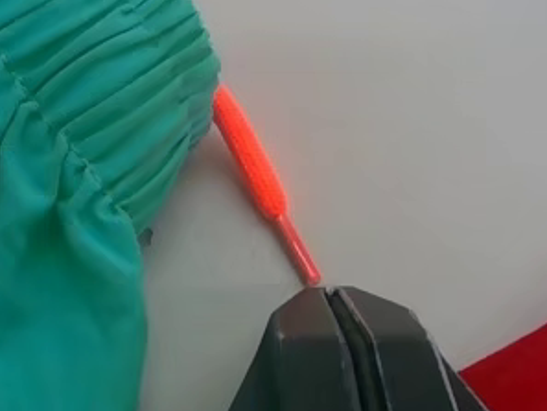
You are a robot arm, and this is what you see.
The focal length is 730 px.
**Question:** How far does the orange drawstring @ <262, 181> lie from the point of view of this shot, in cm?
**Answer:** approx. 10.5 cm

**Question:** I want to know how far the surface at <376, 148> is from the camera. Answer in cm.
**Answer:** approx. 10.7 cm

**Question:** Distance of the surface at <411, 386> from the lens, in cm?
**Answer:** approx. 6.7 cm

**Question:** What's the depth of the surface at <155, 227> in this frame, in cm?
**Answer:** approx. 10.9 cm

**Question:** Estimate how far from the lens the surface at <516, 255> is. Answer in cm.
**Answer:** approx. 9.9 cm

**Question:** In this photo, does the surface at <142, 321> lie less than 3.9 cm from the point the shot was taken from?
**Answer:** no

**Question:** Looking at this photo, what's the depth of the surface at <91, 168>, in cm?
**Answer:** approx. 9.3 cm

